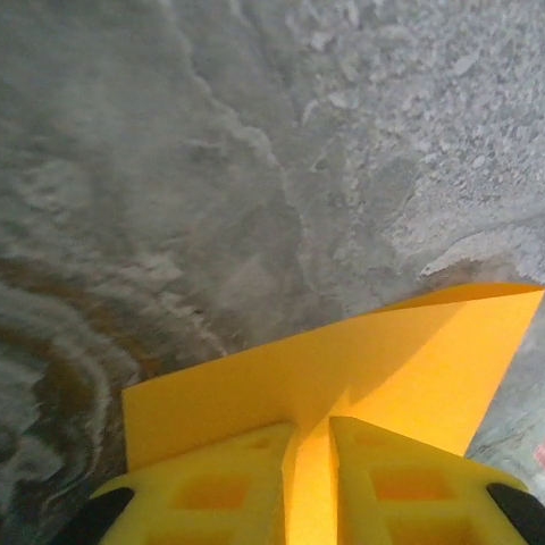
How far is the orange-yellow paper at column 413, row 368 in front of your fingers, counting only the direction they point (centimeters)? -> Approx. 1.7 centimeters.
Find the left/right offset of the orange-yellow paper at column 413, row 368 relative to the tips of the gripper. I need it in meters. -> For the orange-yellow paper at column 413, row 368: 0.026 meters right.
